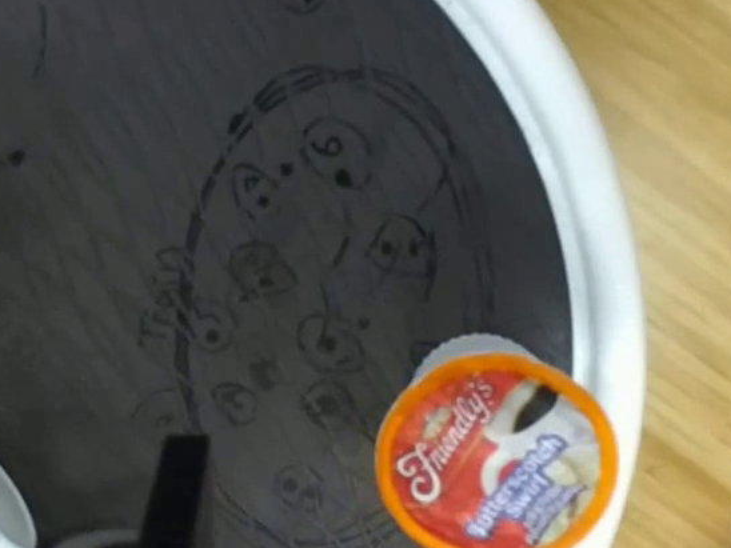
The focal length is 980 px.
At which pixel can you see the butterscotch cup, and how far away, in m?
(496,463), 0.205 m

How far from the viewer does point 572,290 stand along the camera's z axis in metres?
0.244

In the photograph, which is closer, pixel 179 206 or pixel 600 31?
pixel 179 206

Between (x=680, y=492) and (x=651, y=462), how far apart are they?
0.81 inches

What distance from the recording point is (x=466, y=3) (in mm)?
227

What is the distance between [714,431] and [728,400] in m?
0.015

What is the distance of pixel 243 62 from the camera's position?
23.3cm

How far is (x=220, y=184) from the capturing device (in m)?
0.240

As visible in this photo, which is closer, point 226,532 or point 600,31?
point 226,532

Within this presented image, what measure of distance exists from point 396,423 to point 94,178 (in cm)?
9.7

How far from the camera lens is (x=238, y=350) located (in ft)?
0.816

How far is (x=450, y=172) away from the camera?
0.239 metres

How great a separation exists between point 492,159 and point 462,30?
0.100 feet

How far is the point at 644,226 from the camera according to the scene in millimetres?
426

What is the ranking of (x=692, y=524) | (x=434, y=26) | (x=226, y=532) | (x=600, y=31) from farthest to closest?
(x=692, y=524), (x=600, y=31), (x=226, y=532), (x=434, y=26)

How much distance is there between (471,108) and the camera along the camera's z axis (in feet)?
0.774

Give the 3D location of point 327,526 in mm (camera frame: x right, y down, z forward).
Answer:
(-10, 68, 259)

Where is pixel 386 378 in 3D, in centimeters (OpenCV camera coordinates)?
(0.5, 2.7, 25.1)
